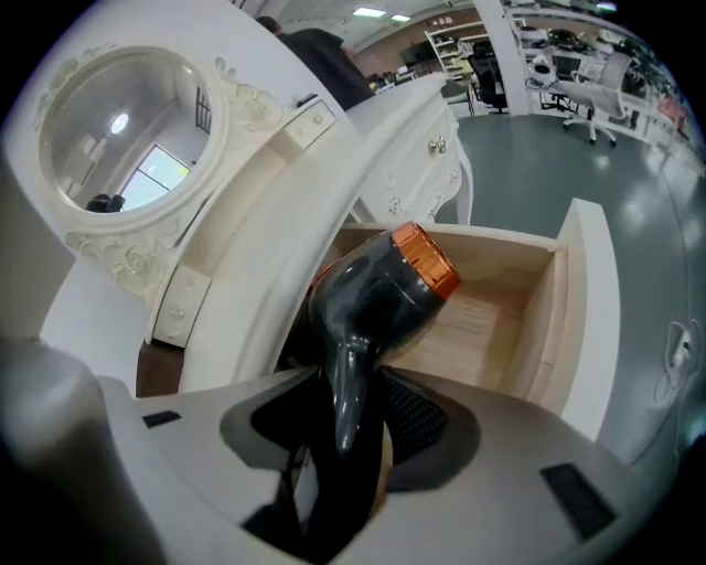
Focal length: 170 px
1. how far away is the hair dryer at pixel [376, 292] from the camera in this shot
Looks like 8.6 centimetres.
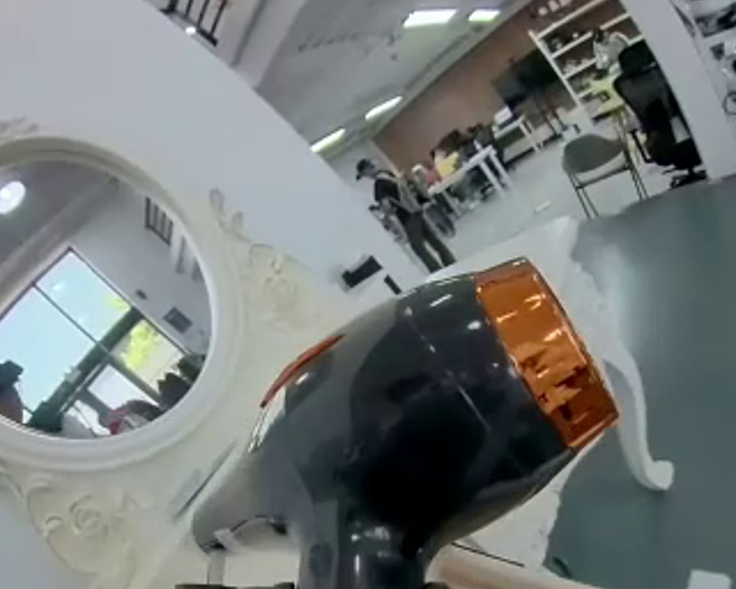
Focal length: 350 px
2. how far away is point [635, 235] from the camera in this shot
Looks like 179.9 centimetres.
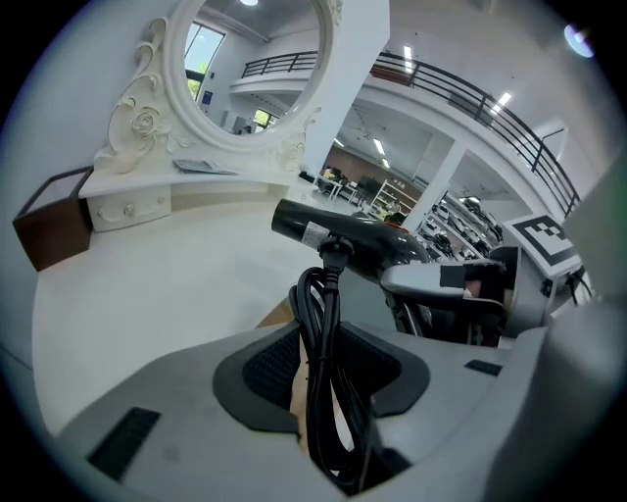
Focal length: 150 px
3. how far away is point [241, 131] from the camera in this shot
Looks like 35.7 centimetres.
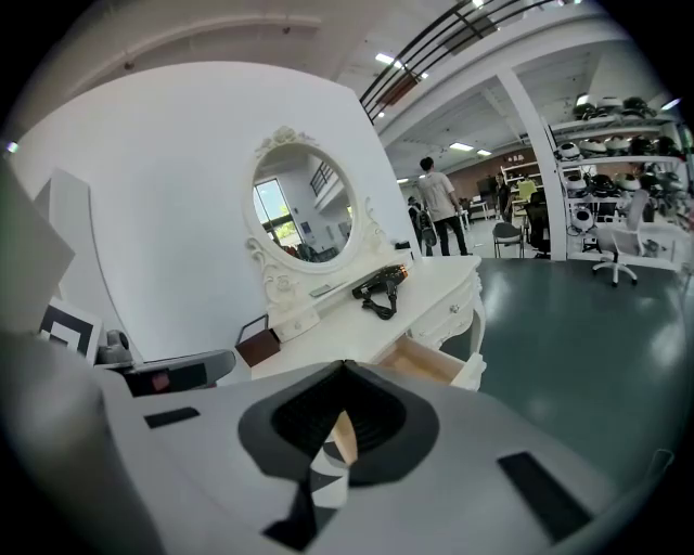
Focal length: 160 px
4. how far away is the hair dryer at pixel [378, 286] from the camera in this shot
Looks like 63.6 centimetres.
